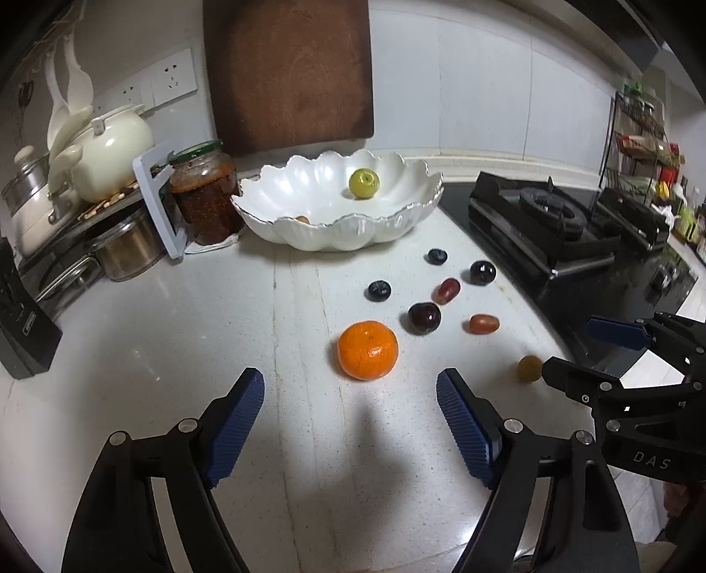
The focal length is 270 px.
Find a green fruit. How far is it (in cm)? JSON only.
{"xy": [363, 183], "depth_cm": 38.2}
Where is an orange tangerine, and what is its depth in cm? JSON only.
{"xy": [367, 350], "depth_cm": 18.4}
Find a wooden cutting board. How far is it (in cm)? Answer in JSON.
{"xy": [291, 71], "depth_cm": 30.7}
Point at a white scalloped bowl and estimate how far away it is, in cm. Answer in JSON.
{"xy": [335, 229], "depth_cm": 25.0}
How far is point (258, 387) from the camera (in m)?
0.108
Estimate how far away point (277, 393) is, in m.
0.196
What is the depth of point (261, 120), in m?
0.355
